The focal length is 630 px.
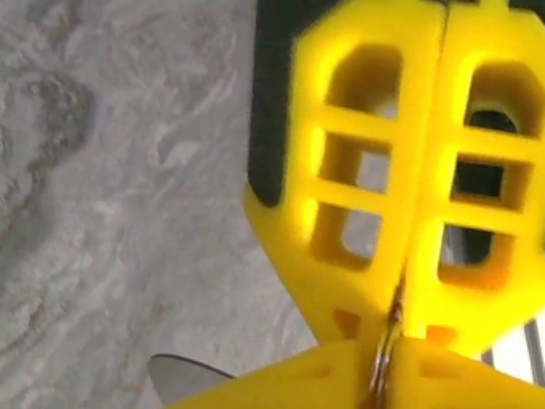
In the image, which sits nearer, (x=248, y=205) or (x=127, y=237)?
(x=248, y=205)

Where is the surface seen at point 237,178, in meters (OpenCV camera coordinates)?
(-0.026, -0.021, 0.485)

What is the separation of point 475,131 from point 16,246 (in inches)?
17.44

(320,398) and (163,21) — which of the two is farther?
(163,21)

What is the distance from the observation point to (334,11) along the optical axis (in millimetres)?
83

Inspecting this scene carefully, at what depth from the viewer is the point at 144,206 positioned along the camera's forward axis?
480 millimetres

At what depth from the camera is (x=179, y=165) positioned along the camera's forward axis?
0.500m

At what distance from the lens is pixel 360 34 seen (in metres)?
0.082

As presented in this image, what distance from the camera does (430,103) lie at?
0.082 metres

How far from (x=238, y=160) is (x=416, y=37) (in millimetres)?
419

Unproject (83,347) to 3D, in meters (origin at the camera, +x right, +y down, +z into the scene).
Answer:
(-0.115, 0.087, 0.418)

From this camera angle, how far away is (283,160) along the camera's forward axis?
0.092 m

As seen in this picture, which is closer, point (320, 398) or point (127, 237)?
point (320, 398)

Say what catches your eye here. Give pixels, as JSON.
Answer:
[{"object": "keyring", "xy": [382, 365]}]

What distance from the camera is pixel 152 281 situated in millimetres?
441

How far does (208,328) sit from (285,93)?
34.1 cm

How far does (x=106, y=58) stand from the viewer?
591mm

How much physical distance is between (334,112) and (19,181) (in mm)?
468
